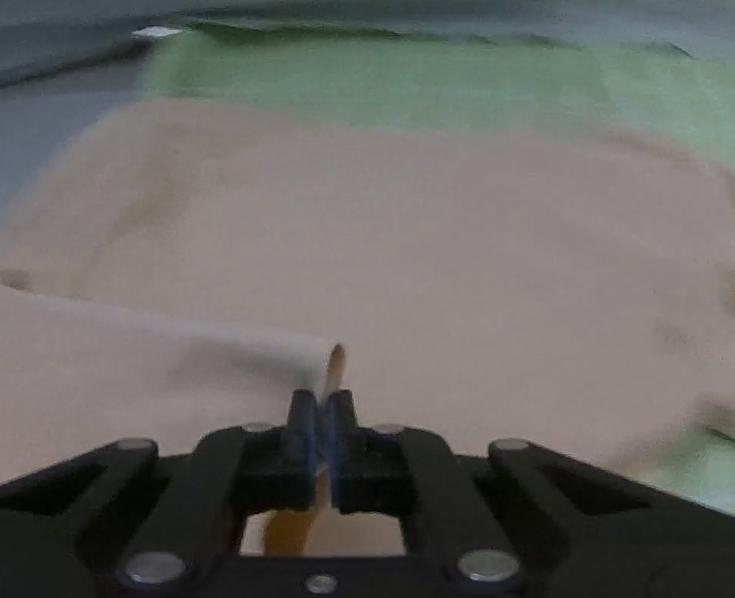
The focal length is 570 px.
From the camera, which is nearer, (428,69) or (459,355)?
(459,355)

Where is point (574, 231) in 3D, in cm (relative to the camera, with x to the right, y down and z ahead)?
(10.8, -3.4, 28.1)

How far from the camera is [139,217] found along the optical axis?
32.5 cm

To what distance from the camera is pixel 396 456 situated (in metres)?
0.095

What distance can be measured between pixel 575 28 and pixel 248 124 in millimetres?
253

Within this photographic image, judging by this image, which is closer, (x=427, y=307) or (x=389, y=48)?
(x=427, y=307)

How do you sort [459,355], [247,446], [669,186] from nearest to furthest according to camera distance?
1. [247,446]
2. [459,355]
3. [669,186]

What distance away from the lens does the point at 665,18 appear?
0.349m

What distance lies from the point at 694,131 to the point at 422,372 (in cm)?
25.2

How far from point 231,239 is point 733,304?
26.5 cm

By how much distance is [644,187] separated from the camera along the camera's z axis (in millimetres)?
293

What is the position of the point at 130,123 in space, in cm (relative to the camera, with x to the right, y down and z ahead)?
(-18.1, -13.3, 39.5)

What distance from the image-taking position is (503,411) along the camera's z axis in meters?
0.224

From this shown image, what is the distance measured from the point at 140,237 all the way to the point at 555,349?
0.234 m

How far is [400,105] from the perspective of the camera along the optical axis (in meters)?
0.365

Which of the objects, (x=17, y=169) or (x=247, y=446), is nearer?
(x=247, y=446)

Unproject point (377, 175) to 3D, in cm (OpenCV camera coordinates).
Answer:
(0.6, -7.1, 32.5)

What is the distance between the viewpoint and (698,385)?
21.8cm

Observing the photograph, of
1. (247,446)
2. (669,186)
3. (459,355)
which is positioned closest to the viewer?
(247,446)

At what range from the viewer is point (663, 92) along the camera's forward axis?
348 millimetres

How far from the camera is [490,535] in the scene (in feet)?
0.210

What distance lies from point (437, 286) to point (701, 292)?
0.134 m

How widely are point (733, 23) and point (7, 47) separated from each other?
64.0 centimetres
